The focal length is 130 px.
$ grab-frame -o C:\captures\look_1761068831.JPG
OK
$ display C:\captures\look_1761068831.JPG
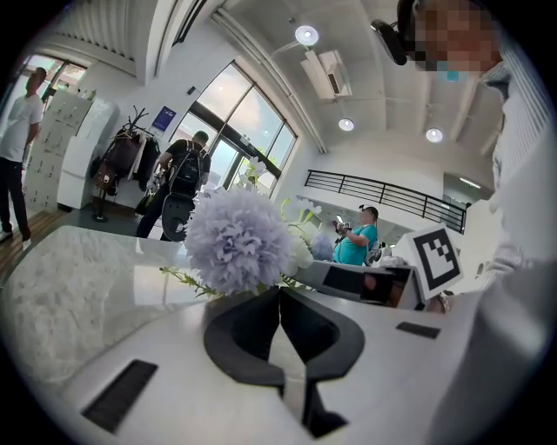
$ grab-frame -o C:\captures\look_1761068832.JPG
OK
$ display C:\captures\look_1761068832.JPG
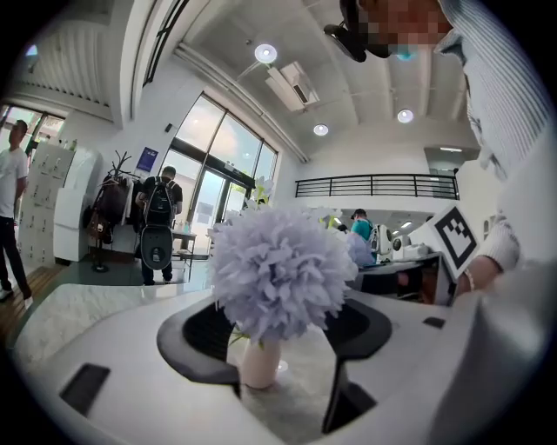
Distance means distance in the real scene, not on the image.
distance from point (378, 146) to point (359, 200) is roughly 2.43 metres
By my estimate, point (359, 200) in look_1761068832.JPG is 4.24 metres from the camera.
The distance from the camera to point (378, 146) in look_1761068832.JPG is 4.01 metres.
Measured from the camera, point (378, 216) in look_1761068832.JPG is 4.47 metres away.
